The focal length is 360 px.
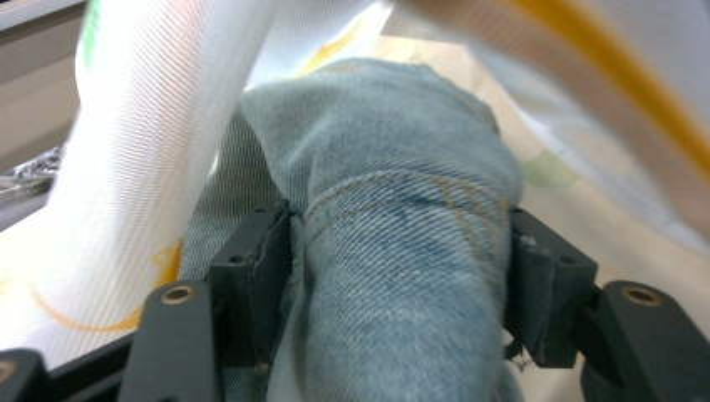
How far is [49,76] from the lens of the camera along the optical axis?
123.3cm

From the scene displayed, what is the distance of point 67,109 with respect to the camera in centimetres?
130.7

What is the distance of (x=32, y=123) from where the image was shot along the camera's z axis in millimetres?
1286

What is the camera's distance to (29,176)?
195.3cm

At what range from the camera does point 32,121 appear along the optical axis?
50.47 inches
